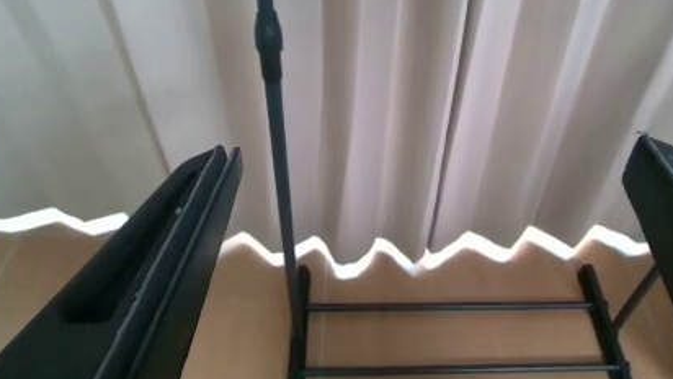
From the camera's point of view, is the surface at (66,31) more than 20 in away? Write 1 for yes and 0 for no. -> 1
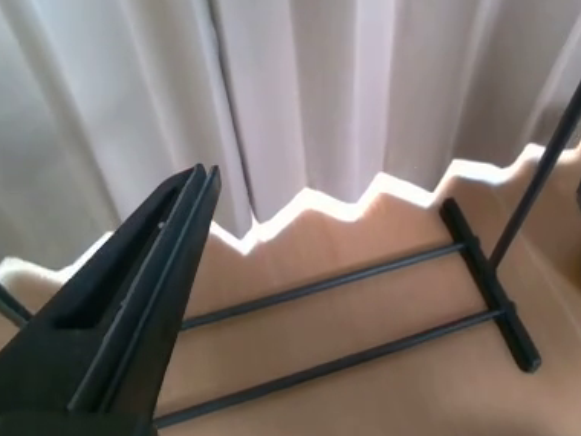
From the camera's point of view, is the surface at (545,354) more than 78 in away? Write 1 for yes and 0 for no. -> 0
